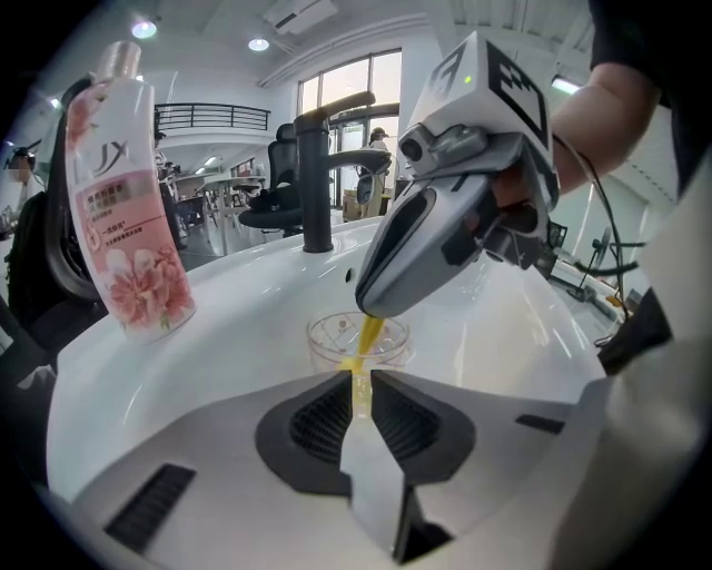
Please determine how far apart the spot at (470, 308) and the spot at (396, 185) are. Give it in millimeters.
2868
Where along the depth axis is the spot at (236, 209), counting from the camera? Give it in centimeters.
139.3
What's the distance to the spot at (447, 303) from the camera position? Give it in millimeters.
317
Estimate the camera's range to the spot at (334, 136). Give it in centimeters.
339.6
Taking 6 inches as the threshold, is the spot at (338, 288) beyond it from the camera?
yes
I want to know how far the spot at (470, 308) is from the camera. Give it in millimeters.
285
